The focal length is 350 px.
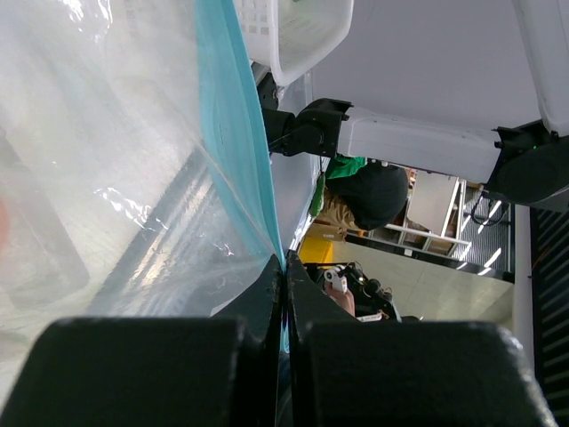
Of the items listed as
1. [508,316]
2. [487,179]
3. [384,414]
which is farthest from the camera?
[508,316]

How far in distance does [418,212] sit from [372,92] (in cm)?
54.3

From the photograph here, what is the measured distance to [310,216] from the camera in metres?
1.10

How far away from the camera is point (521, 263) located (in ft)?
13.04

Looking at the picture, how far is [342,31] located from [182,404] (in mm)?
626

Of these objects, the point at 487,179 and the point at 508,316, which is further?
the point at 508,316

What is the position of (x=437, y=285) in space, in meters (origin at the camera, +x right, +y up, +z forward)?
(1.842, -0.897, 4.142)

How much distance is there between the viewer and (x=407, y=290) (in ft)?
13.80

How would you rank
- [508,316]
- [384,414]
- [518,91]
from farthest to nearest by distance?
1. [508,316]
2. [518,91]
3. [384,414]

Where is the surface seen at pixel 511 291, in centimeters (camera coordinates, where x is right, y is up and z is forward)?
(265.7, -95.0, 400.4)

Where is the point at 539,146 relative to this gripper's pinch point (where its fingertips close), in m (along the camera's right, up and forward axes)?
(0.291, 0.090, 0.240)

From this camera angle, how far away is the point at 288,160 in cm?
76.4

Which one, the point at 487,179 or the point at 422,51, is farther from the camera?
the point at 422,51

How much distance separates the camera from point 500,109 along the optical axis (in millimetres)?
713

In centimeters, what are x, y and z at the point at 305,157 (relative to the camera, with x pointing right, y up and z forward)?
(5.3, 13.7, 89.1)

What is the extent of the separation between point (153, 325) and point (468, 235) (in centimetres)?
459.4

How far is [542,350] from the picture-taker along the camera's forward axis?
3232mm

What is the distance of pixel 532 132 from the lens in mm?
410

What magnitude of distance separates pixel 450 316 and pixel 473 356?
4.75 m

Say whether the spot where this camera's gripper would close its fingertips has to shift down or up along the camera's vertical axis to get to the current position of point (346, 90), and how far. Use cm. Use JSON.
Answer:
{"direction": "up", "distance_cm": 29.5}

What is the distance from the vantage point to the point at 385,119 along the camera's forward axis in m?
0.47

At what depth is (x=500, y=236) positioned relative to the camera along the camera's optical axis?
4021 millimetres

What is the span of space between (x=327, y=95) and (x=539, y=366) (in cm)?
377.6

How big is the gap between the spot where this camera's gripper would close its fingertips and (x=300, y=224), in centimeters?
85.6

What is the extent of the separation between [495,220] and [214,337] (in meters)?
4.68

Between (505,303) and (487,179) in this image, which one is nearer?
(487,179)

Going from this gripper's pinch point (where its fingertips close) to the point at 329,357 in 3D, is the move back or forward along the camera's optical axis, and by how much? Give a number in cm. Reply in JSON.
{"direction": "back", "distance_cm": 11.6}
